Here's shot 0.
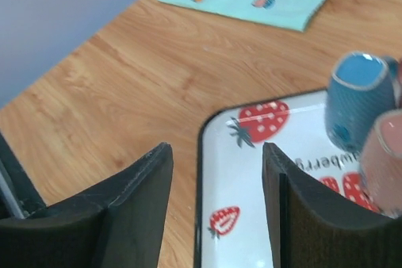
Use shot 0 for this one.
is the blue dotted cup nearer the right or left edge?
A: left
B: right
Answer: B
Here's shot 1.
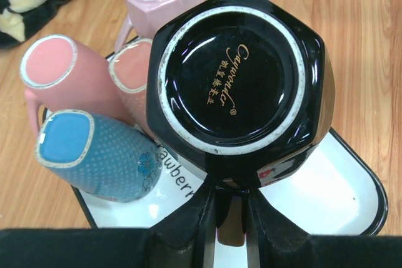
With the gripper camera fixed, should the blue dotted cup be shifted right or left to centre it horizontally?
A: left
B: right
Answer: B
